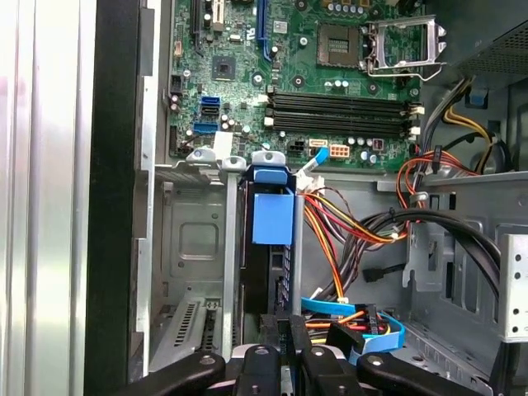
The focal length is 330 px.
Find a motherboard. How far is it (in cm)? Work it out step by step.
Pixel: (268, 76)
Opposite edges: (169, 83), (420, 86)
Size in pixels = sqrt((420 - 169)^2 + (86 - 83)^2) = 251 px
Physical size ≈ 24.3 cm
Distance from the camera = focal length * physical size / size in pixels = 330 * 24.3 / 251 = 31.9 cm
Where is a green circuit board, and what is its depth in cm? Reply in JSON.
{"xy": [294, 21], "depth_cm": 31.1}
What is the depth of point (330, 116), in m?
0.310
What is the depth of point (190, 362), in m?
0.100
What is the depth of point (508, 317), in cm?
17.9
